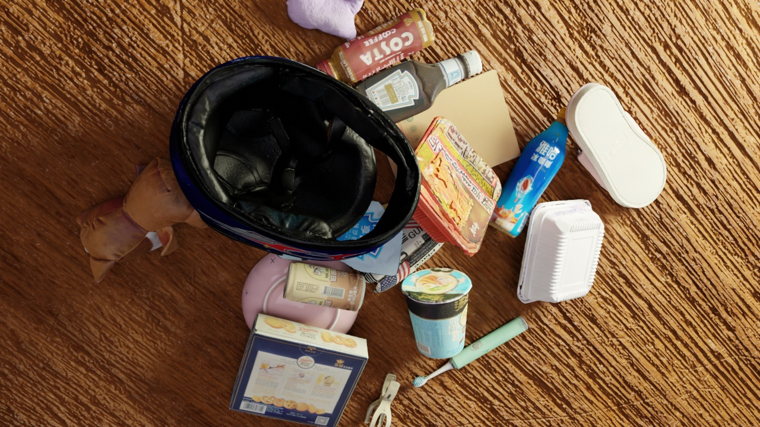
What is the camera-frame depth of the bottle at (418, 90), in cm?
82.1
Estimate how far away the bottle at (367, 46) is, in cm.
79.4
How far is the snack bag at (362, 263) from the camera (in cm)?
83.5
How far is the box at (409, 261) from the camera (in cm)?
87.8
